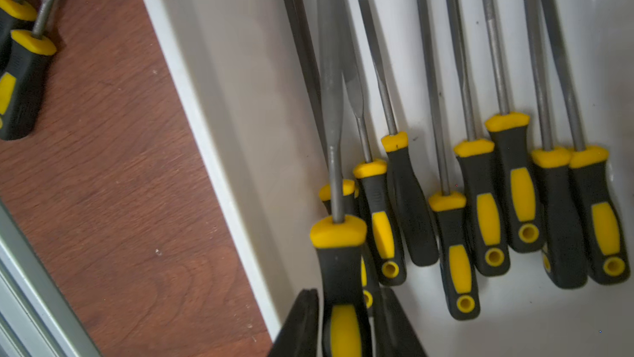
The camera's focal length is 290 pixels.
How far from the camera would you say the handle at (608, 261) is? 12.7cm.
How long is the handle at (608, 261), as best you can tell? 5.7cm.
